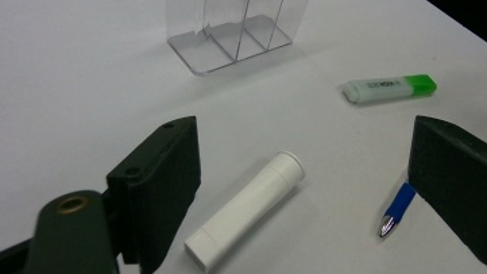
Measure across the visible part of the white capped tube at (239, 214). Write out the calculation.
Physical size ≈ 8.7 cm
Edges: (194, 258), (296, 160)
Size in pixels = √((296 - 194)² + (258 - 160)²) = 141 px
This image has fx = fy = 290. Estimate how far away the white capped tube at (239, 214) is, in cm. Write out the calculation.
Distance = focal length × physical size / size in pixels = 290 × 8.7 / 141 = 17.9 cm
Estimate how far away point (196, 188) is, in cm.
9.3
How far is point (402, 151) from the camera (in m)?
0.27
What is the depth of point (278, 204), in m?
0.21
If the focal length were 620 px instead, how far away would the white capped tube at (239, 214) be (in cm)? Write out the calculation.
Distance = focal length × physical size / size in pixels = 620 × 8.7 / 141 = 38.3 cm
